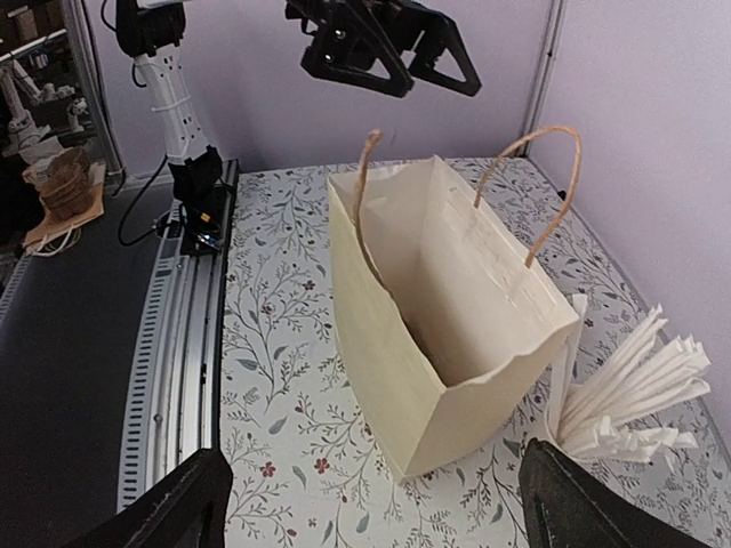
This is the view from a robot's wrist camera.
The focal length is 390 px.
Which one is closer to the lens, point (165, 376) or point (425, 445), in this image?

point (425, 445)

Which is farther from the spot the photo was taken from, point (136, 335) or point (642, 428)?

point (136, 335)

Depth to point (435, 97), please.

0.831 meters

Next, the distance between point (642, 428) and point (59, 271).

1.026 meters

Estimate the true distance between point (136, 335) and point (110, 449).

0.182 meters

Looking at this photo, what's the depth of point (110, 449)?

0.389 meters

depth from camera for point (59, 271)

0.594 meters

